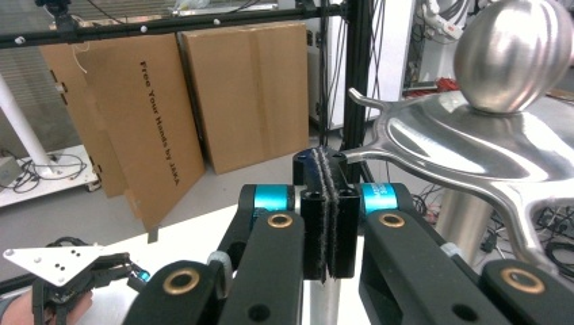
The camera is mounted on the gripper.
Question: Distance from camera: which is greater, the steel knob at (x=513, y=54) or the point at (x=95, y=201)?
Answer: The point at (x=95, y=201)

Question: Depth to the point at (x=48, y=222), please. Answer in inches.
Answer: 64.6 in

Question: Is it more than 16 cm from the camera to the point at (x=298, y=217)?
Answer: No

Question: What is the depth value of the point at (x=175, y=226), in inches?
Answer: 26.3 in

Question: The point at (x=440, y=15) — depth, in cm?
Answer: 227.1 cm

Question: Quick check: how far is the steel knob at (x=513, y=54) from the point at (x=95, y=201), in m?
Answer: 2.129 m

